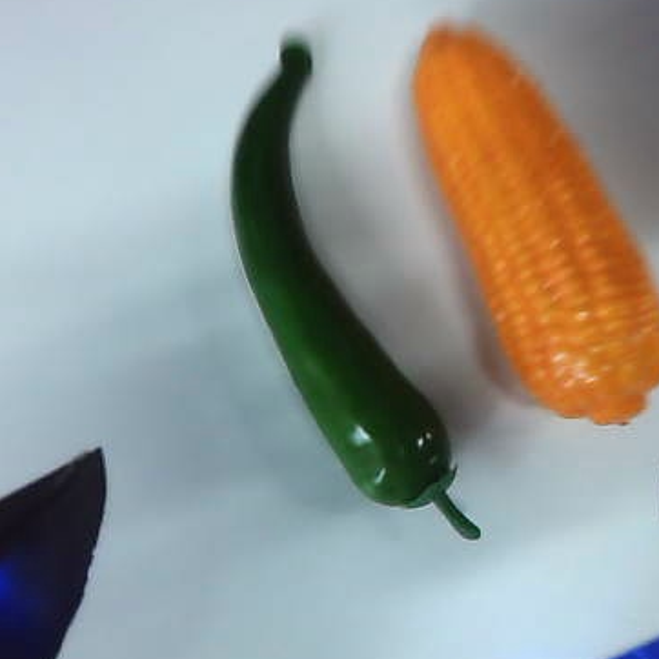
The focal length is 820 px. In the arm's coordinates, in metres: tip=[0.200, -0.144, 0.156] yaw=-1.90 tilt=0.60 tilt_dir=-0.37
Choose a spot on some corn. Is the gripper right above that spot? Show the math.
Corn: at (539, 226)
Where the gripper would land: (379, 490)
Error right in the image ≈ 0.043 m
Error up in the image ≈ 0.069 m
Image right, in the arm's axes = (cos(yaw), sin(yaw)) = (cos(-1.90), sin(-1.90)) = (-0.323, -0.946)
Image up, in the arm's axes = (-sin(yaw), cos(yaw)) = (0.946, -0.323)
Move = error right * image right + error up * image up = 0.043 * (-0.323, -0.946) + 0.069 * (0.946, -0.323) = (0.051, -0.063) m
New position = tip + move = (0.200, -0.144) + (0.051, -0.063) = (0.251, -0.207) m
Length of the move = sqrt(0.051^2 + (-0.063)^2) = 0.081 m
Lined up (within 0.02 m)? 0.081 >= 0.02, so no
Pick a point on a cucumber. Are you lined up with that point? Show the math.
Cucumber: at (323, 310)
Where the gripper would land: (379, 490)
Error right in the image ≈ -0.017 m
Error up in the image ≈ 0.051 m
Image right, in the arm's axes = (cos(yaw), sin(yaw)) = (cos(-1.90), sin(-1.90)) = (-0.323, -0.946)
Image up, in the arm's axes = (-sin(yaw), cos(yaw)) = (0.946, -0.323)
Move = error right * image right + error up * image up = -0.017 * (-0.323, -0.946) + 0.051 * (0.946, -0.323) = (0.054, 0.000) m
New position = tip + move = (0.200, -0.144) + (0.054, 0.000) = (0.254, -0.144) m
Length of the move = sqrt(0.054^2 + 0.000^2) = 0.054 m
Lined up (within 0.02 m)? 0.054 >= 0.02, so no
